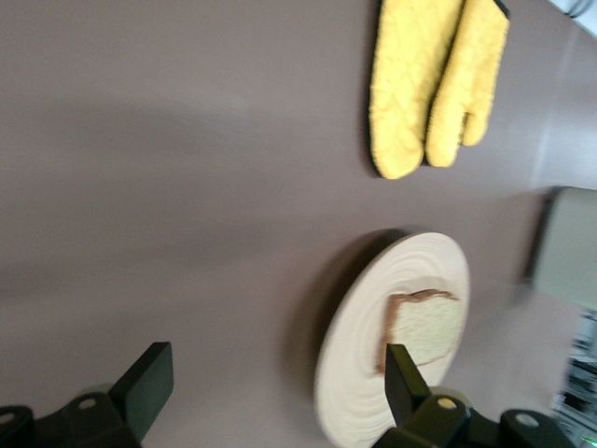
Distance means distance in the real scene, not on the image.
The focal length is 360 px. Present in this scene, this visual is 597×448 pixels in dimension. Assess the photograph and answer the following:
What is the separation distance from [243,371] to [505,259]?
1.997 feet

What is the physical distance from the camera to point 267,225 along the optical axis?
0.339 m

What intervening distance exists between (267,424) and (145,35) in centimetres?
39.2

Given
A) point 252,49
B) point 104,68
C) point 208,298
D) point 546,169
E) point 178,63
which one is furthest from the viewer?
point 546,169

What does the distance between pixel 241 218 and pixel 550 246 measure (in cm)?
76.9

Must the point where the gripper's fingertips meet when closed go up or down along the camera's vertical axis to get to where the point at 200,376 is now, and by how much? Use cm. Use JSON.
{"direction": "down", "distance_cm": 7.5}

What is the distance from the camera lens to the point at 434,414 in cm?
10.2

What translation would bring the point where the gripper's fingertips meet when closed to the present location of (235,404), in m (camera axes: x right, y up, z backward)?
(-0.057, -0.118, -0.203)

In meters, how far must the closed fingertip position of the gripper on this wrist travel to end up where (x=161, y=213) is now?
0.163

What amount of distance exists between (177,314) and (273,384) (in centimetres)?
15.4

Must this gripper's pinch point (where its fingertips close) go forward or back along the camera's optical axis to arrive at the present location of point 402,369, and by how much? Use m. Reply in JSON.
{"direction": "back", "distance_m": 0.037}

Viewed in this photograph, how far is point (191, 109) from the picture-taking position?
0.886 ft

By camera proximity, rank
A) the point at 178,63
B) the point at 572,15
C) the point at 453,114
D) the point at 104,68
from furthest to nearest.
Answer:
the point at 572,15 > the point at 453,114 > the point at 178,63 > the point at 104,68

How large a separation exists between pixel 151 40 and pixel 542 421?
0.931ft

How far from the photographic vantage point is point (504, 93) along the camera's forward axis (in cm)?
56.7

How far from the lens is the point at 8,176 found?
0.212 metres

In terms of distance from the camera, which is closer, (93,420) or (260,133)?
(93,420)

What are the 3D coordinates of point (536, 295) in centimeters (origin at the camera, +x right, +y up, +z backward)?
(61.3, -17.5, -93.3)

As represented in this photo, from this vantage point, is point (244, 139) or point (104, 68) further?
point (244, 139)

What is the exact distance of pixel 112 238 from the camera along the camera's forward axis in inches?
10.10

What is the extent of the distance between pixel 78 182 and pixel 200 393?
0.217 metres

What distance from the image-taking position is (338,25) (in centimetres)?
33.6

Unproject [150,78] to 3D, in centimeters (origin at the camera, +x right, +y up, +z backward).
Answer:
(-10.4, 10.3, -24.7)

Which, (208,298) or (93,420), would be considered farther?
(208,298)

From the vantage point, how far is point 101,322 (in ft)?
0.870

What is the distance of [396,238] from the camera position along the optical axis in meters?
0.476

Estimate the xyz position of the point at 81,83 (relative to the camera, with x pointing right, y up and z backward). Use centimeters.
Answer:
(-13.7, 9.0, -22.4)
